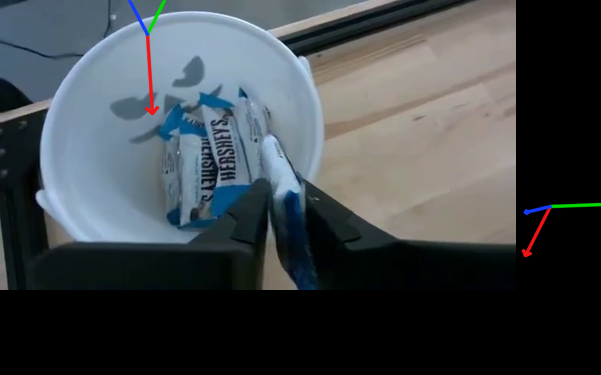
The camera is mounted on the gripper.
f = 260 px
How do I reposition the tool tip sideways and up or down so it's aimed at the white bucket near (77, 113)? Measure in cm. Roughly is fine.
12 to the left; 2 up
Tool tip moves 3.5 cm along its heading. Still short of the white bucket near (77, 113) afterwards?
Yes.
